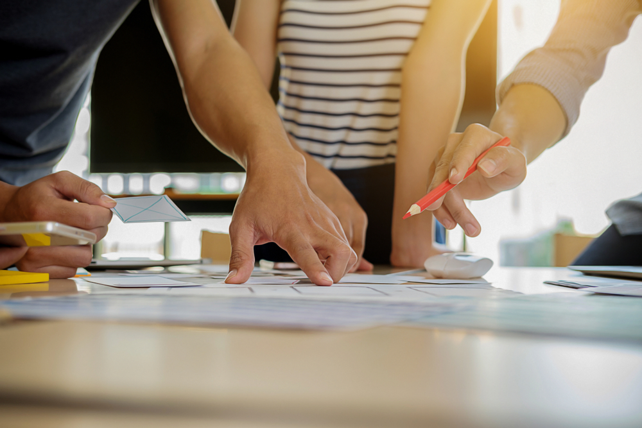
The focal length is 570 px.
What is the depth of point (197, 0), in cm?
94.8
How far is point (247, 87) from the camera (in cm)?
84.5
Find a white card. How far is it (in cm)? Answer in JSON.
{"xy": [137, 282], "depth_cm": 61.6}
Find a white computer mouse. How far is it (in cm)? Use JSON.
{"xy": [458, 265], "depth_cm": 73.6}
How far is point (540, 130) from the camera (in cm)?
99.0
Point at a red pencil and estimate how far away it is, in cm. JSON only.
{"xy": [448, 184], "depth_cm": 74.8}
